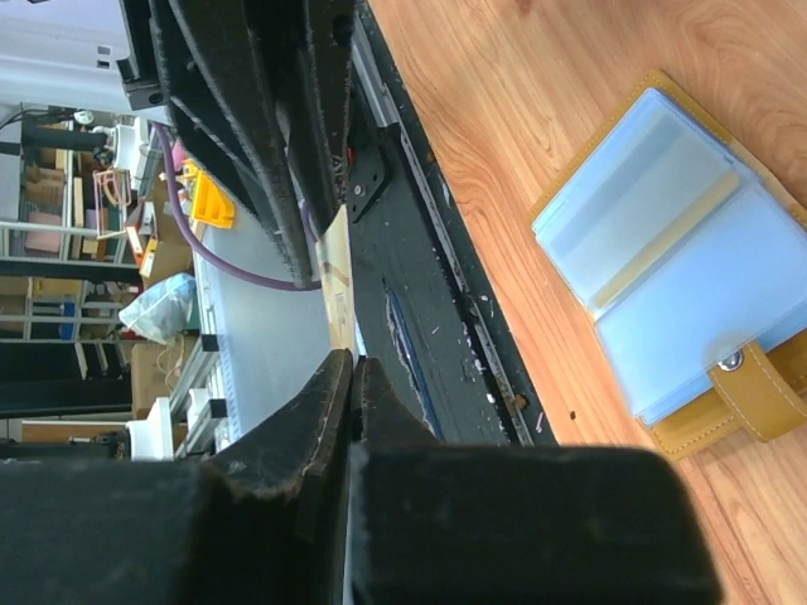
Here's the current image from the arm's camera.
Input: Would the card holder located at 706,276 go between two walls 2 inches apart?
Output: no
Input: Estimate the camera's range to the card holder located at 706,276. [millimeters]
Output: 217 millimeters
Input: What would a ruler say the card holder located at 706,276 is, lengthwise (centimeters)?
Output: 14.8 centimeters
